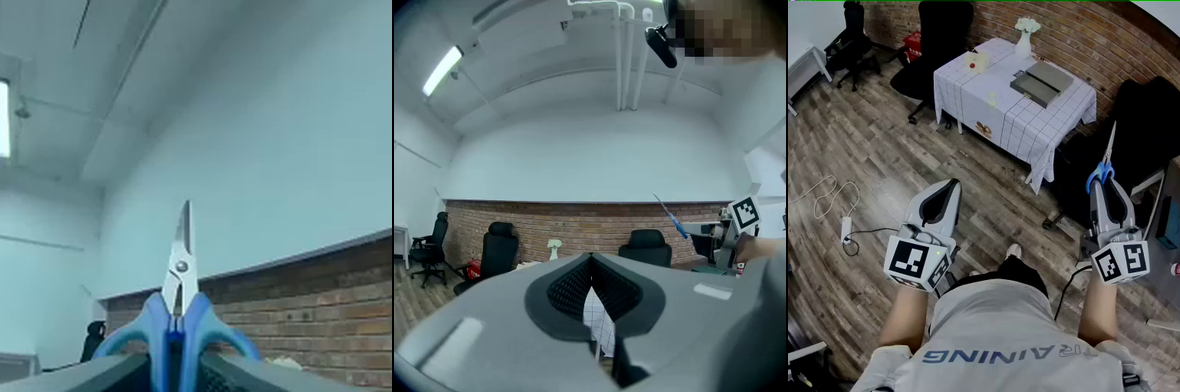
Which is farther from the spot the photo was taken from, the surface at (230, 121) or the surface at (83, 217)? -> The surface at (83, 217)
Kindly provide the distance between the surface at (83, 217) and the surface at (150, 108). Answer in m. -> Roughly 2.00 m
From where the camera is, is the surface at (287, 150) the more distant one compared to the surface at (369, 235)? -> Yes
